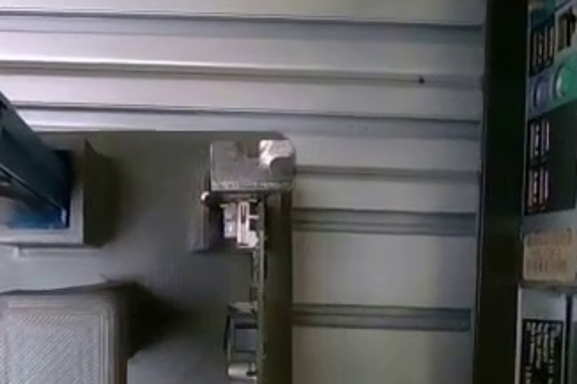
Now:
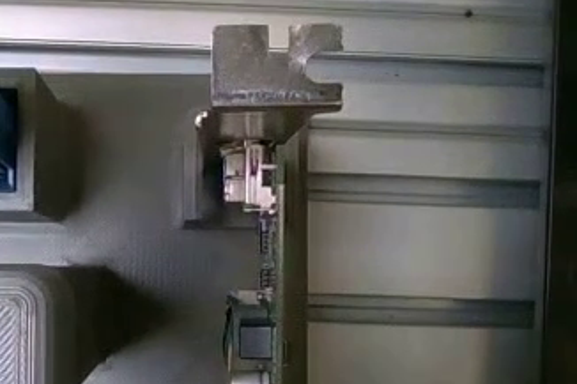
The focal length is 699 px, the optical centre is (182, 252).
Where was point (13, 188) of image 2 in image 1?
[66, 225]
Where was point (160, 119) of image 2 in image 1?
[176, 167]
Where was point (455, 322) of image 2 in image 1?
[410, 326]
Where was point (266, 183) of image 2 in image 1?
[252, 228]
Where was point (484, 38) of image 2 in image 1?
[433, 99]
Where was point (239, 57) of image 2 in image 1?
[227, 161]
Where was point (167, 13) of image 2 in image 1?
[182, 82]
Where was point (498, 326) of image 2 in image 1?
[442, 329]
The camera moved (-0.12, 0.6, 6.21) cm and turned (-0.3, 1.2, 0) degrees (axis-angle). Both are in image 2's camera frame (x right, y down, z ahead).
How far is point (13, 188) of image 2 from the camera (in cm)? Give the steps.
In image 1: (66, 225)
Lens distortion: small
Corrected for the turn = (66, 225) rotated by (0.3, -1.2, 0) degrees = (51, 221)
Parallax in x = 51 - 13 = 38 px
Pixels from centre = 51 - 182 = -131 px
Depth = (focal length * move right - pixels from centre * move ahead) / parallax = (699 * (-0.12) - (-131) * 6.21) / 38 = (-83.88 - (-813.51)) / 38 = 729.63 / 38 = 19.2 cm
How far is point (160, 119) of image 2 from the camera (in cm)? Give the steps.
In image 1: (176, 167)
Lens distortion: small
Corrected for the turn = (176, 167) rotated by (0.3, -1.2, 0) degrees = (161, 163)
Parallax in y = 163 - 119 = 44 px
Pixels from centre = 163 - 252 = -89 px
Depth = (focal length * move down - pixels from centre * move ahead) / parallax = (699 * 0.6 - (-89) * 6.21) / 44 = (419.4 - (-552.69)) / 44 = 972.09 / 44 = 22.1 cm
